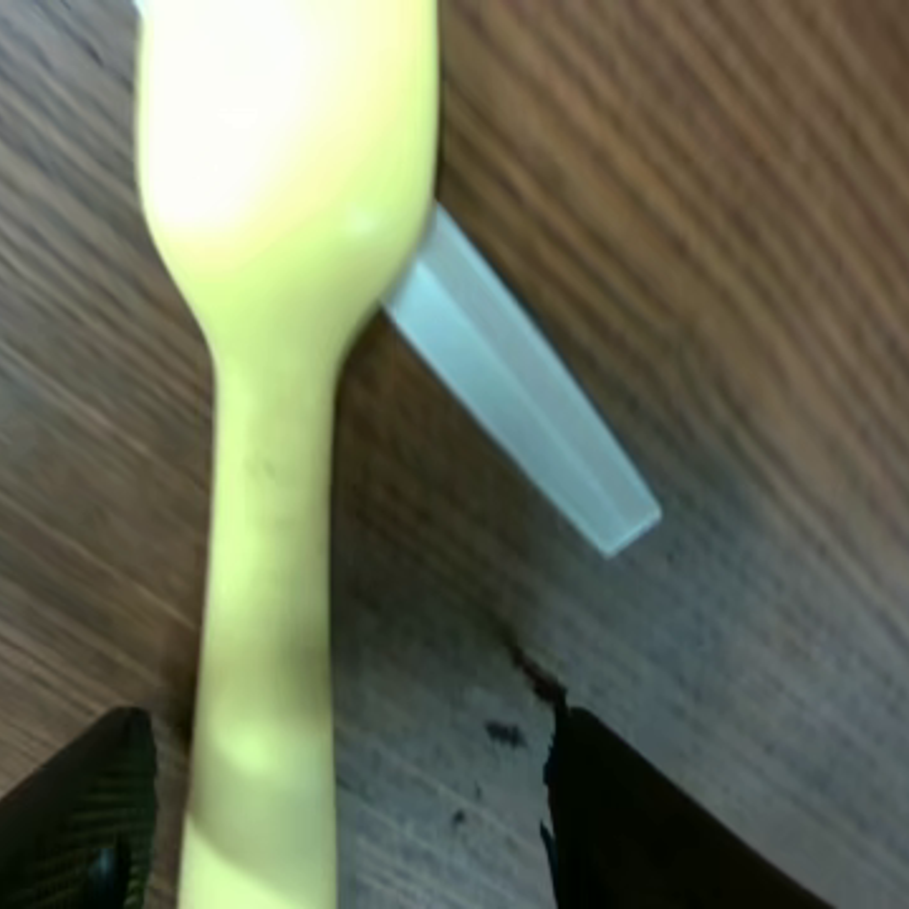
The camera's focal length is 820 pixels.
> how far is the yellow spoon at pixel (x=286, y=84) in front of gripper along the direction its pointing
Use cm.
0.7 centimeters.
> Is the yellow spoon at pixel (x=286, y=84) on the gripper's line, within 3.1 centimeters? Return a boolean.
False
